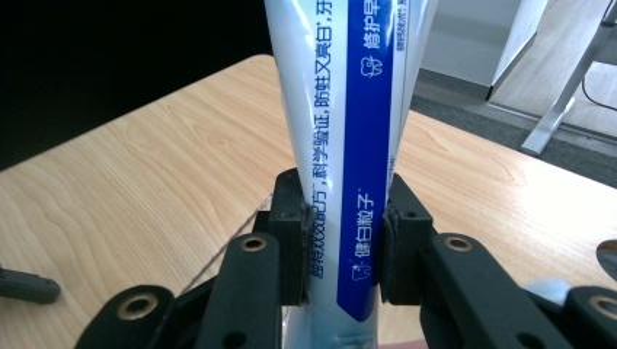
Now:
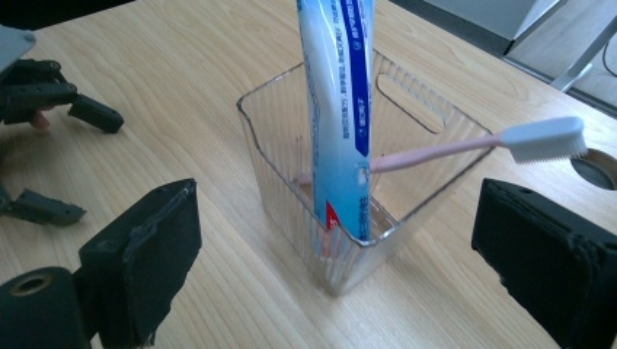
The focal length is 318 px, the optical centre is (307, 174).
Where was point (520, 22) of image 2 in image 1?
[494, 69]
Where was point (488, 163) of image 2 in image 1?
hidden
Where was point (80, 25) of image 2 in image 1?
[37, 164]
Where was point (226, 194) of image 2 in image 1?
out of view
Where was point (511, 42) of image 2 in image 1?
[490, 88]
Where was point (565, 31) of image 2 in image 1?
[539, 70]
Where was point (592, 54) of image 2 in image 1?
[573, 89]
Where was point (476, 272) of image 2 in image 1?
out of view
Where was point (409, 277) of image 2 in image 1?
out of view
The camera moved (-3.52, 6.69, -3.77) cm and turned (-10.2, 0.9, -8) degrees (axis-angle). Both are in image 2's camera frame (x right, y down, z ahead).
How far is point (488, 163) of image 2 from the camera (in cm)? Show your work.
Same point in image 1: hidden, so can't triangulate
Depth ≈ 29.5 cm
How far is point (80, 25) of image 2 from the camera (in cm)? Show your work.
Same point in image 1: (37, 164)
Lens distortion: small
With the camera's turn undone = (37, 164) rotated by (10.2, -0.9, 8) degrees = (27, 66)
Parallax in x = 27 - 80 = -53 px
Pixels from centre = 27 - 307 = -280 px
Depth = (focal length * move right - pixels from centre * move ahead) / parallax = (318 * (-3.52) - (-280) * (-3.77)) / (-53) = (-1119.36 - 1055.6) / (-53) = -2174.96 / (-53) = 41.0 cm
